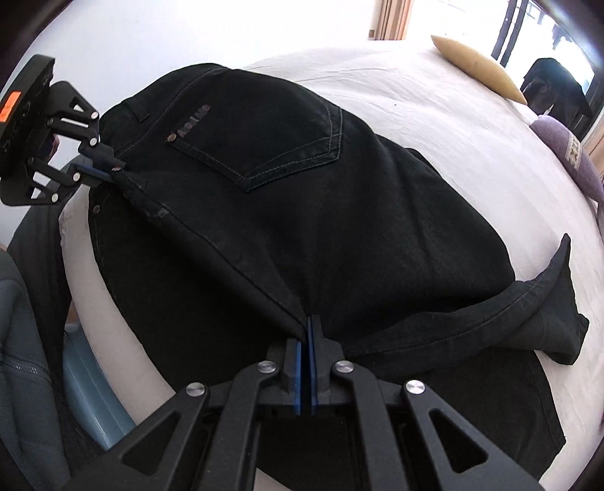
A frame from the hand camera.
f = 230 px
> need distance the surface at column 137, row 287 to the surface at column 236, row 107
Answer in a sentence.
The straight-line distance between the surface at column 137, row 287 and the surface at column 236, row 107 is 17.3 centimeters.
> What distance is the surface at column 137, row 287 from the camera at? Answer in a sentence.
Looking through the camera, the surface at column 137, row 287 is about 14.1 centimeters away.
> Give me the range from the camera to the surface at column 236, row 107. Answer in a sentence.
The scene depth at the surface at column 236, row 107 is 17.0 centimeters.
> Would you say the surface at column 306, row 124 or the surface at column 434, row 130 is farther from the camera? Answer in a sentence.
Ranking the surface at column 306, row 124 and the surface at column 434, row 130 by depth, the farther comes out as the surface at column 434, row 130.
